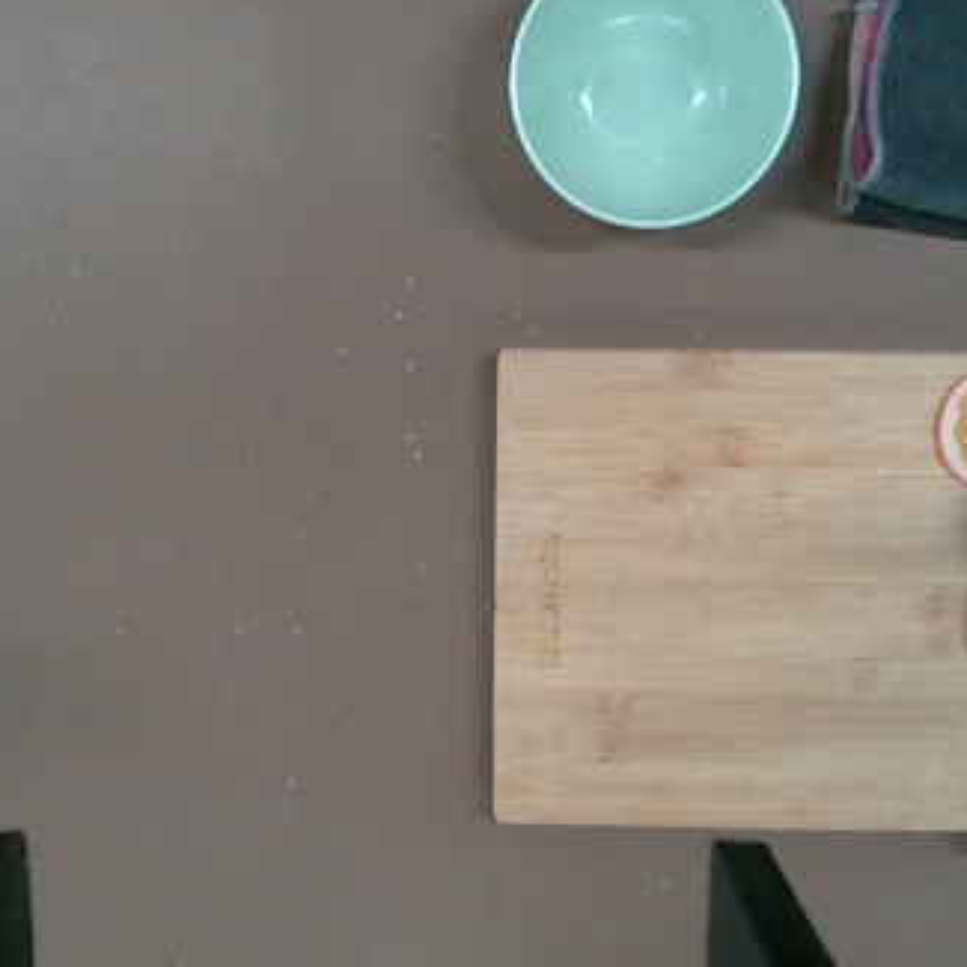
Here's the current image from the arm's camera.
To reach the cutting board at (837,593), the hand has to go right.
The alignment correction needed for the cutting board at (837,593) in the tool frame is 20 cm to the right and 5 cm down.
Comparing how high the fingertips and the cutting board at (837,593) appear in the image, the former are lower.
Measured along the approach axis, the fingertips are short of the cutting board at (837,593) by 38 cm.
